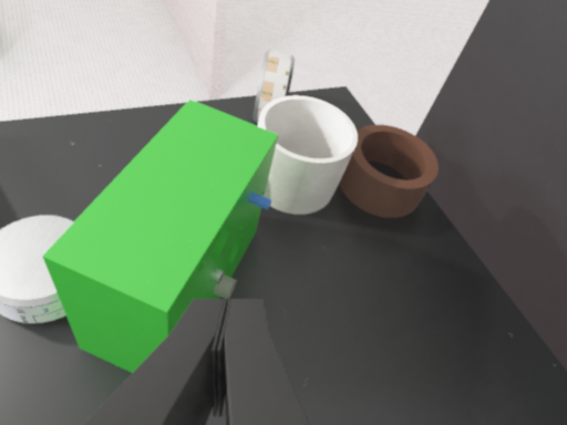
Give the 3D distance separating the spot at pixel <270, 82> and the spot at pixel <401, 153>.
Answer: 0.17 meters
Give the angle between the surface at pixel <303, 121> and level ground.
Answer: 89°
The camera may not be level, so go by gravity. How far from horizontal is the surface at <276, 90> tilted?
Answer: 56°
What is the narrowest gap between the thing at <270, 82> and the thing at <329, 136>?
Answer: 0.02 meters
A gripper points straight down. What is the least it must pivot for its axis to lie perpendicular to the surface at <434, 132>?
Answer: 90°
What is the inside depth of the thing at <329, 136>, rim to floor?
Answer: 0.07 meters
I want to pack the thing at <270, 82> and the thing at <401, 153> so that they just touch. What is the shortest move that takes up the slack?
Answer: 0.08 meters
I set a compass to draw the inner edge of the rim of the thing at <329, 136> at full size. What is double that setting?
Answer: 0.09 meters
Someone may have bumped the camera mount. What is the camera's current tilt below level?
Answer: 49°
